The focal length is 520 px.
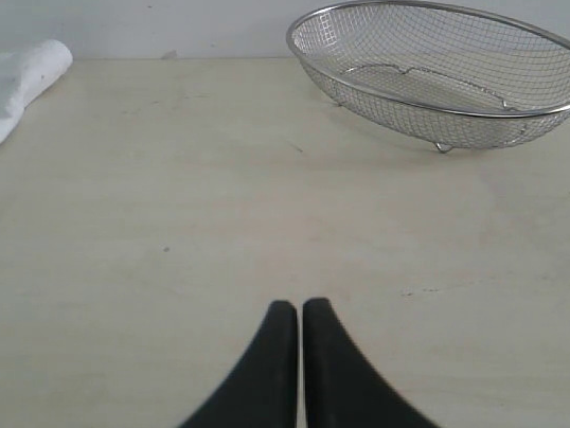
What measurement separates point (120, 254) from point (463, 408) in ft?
0.832

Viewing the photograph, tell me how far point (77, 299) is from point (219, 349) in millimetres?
110

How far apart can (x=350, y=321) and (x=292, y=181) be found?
0.527 feet

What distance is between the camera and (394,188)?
0.441 meters

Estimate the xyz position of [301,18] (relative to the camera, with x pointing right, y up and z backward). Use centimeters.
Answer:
(1.9, 22.2, -58.7)

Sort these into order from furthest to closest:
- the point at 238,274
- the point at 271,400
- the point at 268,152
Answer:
the point at 268,152
the point at 238,274
the point at 271,400

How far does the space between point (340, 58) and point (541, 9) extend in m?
0.248

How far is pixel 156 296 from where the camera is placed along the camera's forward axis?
0.358 metres

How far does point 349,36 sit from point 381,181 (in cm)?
26.3

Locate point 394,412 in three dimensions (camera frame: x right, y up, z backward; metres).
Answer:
(0.015, -0.027, -0.073)

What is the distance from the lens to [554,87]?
0.493 m

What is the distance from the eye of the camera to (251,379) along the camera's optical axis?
84 millimetres

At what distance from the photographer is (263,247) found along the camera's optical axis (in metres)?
0.390

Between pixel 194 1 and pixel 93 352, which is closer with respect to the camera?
pixel 93 352

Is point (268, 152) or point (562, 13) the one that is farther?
point (562, 13)

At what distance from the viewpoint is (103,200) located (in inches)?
17.57

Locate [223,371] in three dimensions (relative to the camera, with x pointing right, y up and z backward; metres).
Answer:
(-0.036, -0.091, -0.308)

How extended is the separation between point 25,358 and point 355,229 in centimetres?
23.5

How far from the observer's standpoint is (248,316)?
1.112 feet

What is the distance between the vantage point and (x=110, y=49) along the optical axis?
2.233ft

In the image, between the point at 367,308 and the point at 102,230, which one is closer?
the point at 367,308

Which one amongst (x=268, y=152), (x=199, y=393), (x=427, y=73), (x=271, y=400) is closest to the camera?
(x=271, y=400)

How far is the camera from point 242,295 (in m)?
0.354
